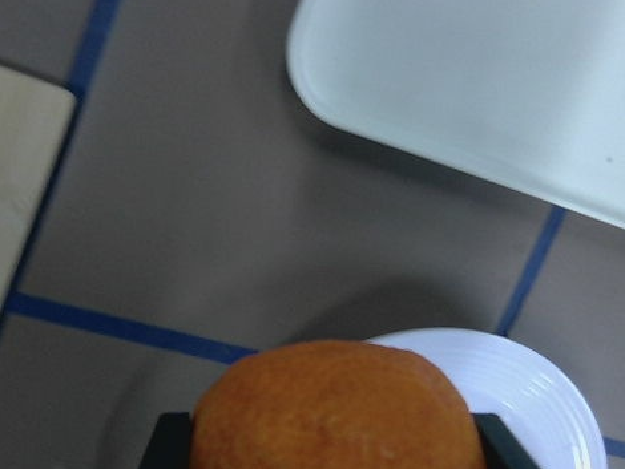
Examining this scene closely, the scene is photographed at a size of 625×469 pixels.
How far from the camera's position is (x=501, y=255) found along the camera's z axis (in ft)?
1.069

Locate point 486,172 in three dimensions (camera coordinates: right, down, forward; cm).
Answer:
(8.6, -3.1, 30.9)

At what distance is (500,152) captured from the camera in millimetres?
308

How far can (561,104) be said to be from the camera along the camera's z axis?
1.023 ft

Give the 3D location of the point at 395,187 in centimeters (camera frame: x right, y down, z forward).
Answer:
(4.0, -2.2, 29.8)

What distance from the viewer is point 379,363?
0.491ft

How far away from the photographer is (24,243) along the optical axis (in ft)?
0.834

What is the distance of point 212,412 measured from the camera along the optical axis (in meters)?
0.142

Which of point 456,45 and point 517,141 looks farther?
point 517,141

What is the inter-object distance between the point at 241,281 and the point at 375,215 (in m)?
0.072

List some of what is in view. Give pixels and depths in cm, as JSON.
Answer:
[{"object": "orange", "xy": [335, 445], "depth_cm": 12.8}]

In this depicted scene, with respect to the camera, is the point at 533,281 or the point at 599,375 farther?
the point at 599,375

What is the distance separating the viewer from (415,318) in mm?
320

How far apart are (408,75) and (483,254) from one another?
10.2cm

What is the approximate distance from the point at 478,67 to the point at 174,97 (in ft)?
0.468

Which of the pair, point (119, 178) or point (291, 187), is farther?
point (291, 187)

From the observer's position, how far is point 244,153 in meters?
0.272

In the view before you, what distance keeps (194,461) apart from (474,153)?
0.218 meters
